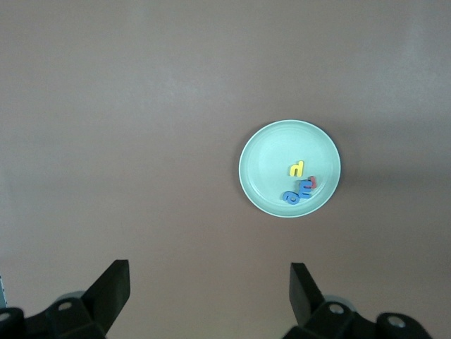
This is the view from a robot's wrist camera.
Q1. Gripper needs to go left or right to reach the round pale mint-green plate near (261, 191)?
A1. right

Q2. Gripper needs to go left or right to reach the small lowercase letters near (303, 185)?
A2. right

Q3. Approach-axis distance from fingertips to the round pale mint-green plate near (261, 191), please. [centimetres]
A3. 42.1 cm

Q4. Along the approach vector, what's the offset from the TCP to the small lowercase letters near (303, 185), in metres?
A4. 0.395 m

